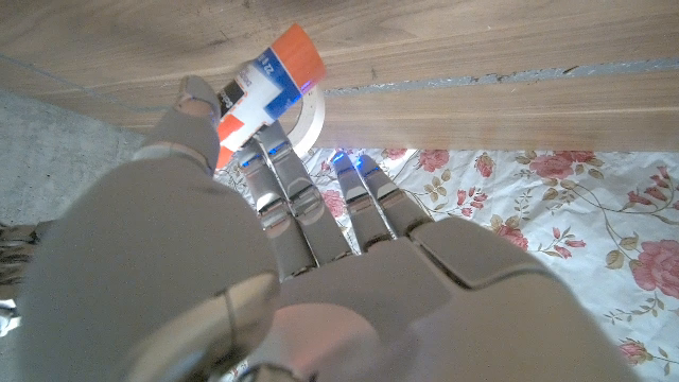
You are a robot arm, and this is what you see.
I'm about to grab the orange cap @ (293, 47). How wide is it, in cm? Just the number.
1.6
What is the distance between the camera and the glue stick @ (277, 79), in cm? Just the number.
11.4
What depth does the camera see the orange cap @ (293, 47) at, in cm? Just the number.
11.0
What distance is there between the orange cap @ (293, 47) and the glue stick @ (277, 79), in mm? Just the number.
15
